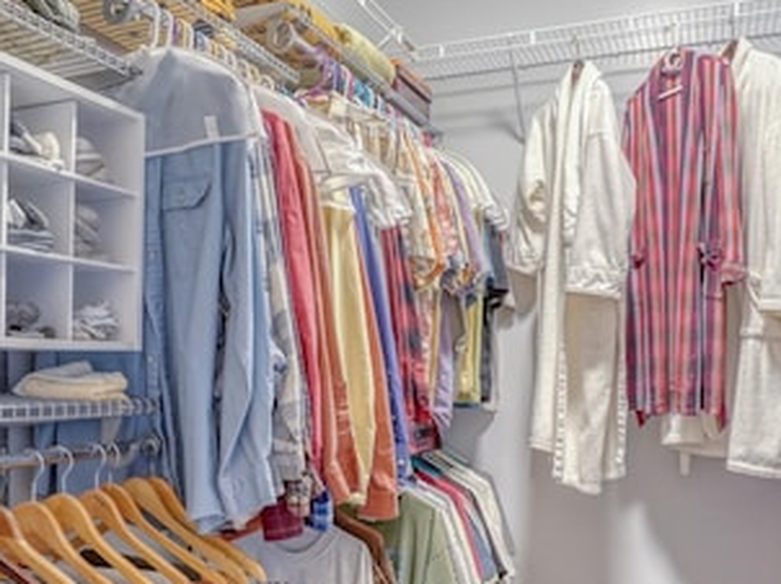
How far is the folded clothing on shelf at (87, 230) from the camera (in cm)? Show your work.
Edge pixels: (88, 205), (89, 257)
Physical span ≈ 10.1 cm
Apparent span = √((89 - 88)² + (257 - 205)²) = 52 px
Focal length ≈ 920 px
Depth = focal length · physical span / apparent span = 920 · 10.1 / 52 = 178.7 cm
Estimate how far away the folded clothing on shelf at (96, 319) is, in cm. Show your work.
Edge pixels: (71, 321), (119, 321)
Physical span ≈ 9.0 cm
Apparent span = 119 - 71 = 48 px
Depth = focal length · physical span / apparent span = 920 · 9.0 / 48 = 172.5 cm
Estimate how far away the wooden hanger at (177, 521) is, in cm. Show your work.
Edge pixels: (133, 478), (255, 583)
Physical span ≈ 30.0 cm
Apparent span = √((255 - 133)² + (583 - 478)²) = 161 px
Depth = focal length · physical span / apparent span = 920 · 30.0 / 161 = 171.4 cm
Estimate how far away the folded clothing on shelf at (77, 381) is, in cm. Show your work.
Edge pixels: (15, 383), (128, 386)
Physical span ≈ 20.1 cm
Apparent span = √((128 - 15)² + (386 - 383)²) = 113 px
Depth = focal length · physical span / apparent span = 920 · 20.1 / 113 = 163.6 cm
